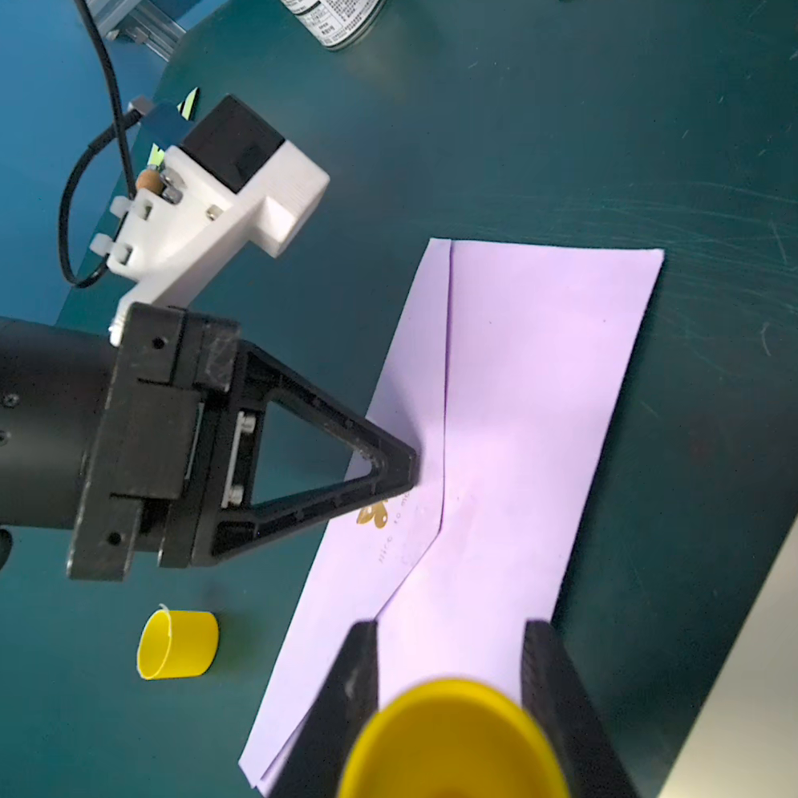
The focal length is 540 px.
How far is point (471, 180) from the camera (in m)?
0.262
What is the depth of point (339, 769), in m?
0.073
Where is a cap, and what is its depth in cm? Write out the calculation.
Pixel: (177, 645)
Edge pixels: (140, 640), (216, 652)
Size in pixels = √((216 − 140)² + (652 − 640)²) = 77 px
Physical size ≈ 3.8 cm
Distance = focal length × physical size / size in pixels = 540 × 3.8 / 77 = 26.6 cm
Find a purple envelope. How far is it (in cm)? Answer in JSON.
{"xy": [538, 399], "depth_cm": 19.8}
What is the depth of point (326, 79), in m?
0.392
